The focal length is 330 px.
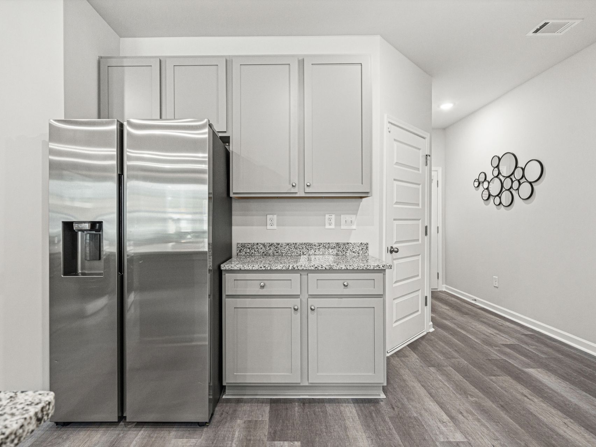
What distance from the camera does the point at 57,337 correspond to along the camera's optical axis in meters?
1.85

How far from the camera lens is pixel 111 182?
1.84 meters

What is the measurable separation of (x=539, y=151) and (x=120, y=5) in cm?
421

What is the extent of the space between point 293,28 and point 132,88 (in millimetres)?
1379

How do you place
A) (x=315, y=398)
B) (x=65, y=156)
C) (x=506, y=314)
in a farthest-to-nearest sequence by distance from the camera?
(x=506, y=314), (x=315, y=398), (x=65, y=156)

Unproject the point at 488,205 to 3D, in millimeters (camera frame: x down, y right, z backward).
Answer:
(-245, 2539, -4478)

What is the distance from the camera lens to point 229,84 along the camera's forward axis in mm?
2484

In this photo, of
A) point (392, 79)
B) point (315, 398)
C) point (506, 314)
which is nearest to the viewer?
point (315, 398)

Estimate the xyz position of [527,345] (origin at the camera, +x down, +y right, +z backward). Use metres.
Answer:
(1.16, 2.16, -3.18)

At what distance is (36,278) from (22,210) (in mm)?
438

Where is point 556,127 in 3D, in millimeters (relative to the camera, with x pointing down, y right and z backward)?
(-975, 2617, -3430)

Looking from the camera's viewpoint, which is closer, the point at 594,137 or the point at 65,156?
the point at 65,156

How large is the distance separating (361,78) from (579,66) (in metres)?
2.29

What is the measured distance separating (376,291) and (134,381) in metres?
1.59

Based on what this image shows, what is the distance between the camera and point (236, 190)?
247 centimetres

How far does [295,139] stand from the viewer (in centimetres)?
249

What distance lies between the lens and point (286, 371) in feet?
7.08

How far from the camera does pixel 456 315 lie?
13.5 feet

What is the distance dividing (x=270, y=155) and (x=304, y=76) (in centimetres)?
65

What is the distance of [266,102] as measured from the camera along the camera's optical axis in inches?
97.7

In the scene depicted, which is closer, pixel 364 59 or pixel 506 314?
pixel 364 59

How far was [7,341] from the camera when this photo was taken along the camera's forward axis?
193 cm

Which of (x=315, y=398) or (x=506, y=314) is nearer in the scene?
(x=315, y=398)
